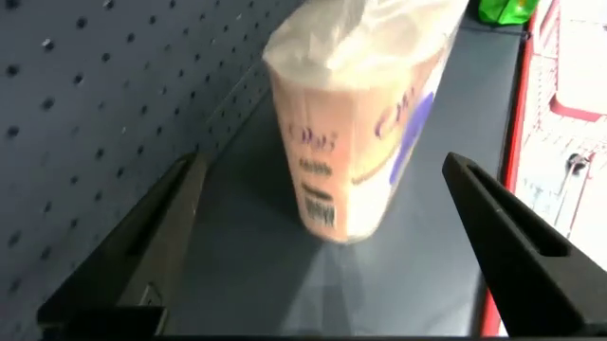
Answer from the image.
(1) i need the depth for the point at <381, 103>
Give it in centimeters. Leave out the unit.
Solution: 14.2
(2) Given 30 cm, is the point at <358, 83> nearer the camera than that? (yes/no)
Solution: yes
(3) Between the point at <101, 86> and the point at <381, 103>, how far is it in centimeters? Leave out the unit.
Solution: 21.0
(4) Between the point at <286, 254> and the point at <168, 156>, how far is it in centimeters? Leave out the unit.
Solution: 14.6
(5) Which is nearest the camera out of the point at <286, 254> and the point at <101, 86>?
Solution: point at <101, 86>
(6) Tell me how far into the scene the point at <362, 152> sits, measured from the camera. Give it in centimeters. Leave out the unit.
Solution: 16.4
